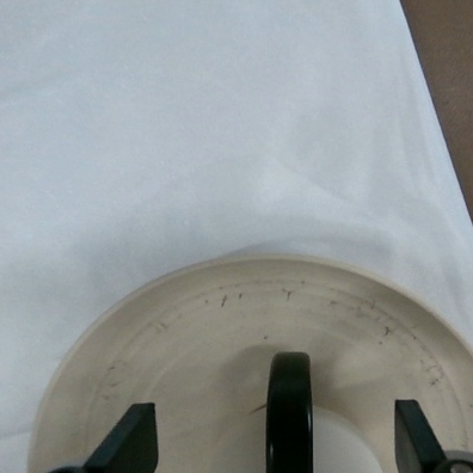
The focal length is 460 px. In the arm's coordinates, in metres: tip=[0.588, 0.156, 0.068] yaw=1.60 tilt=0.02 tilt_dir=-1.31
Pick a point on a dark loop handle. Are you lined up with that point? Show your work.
Dark loop handle: at (288, 425)
Where the gripper would land: (276, 411)
Offset right in the image ≈ 0.005 m
Offset up in the image ≈ -0.004 m
Image right, in the arm's axes = (cos(yaw), sin(yaw)) = (cos(1.60), sin(1.60)) = (-0.029, 1.000)
Image up, in the arm's axes = (-sin(yaw), cos(yaw)) = (-1.000, -0.029)
Move = offset right * image right + offset up * image up = 0.005 * (-0.029, 1.000) + (-0.004) * (-1.000, -0.029) = (0.004, 0.005) m
Target = tip + move = (0.588, 0.156) + (0.004, 0.005) = (0.592, 0.161) m
Length of the move = sqrt(0.004^2 + 0.005^2) = 0.006 m
Lined up (within 0.02 m)? 0.006 < 0.02, so yes
